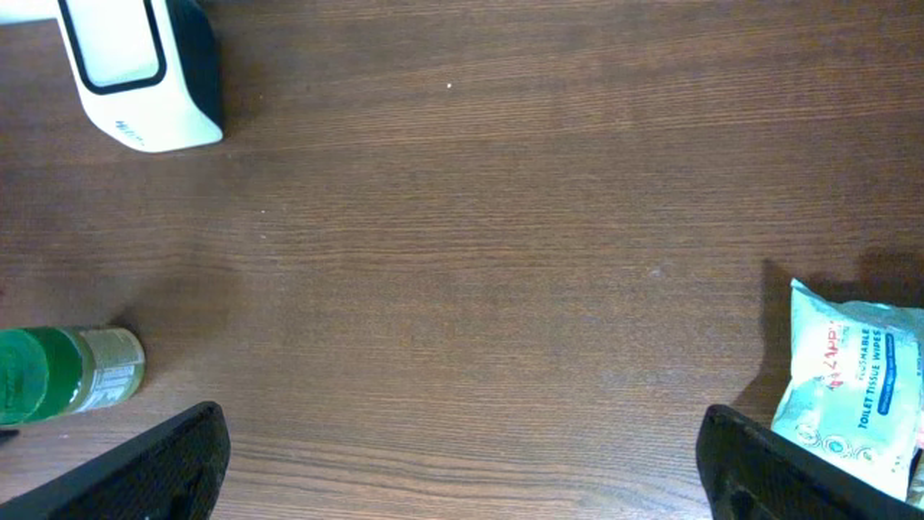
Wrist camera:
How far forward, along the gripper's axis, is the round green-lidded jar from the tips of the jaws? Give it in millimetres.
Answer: 194 millimetres
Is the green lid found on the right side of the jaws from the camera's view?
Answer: no
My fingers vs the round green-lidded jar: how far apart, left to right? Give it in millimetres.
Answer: left by 275 millimetres
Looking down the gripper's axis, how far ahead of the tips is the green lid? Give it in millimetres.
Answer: 185 millimetres
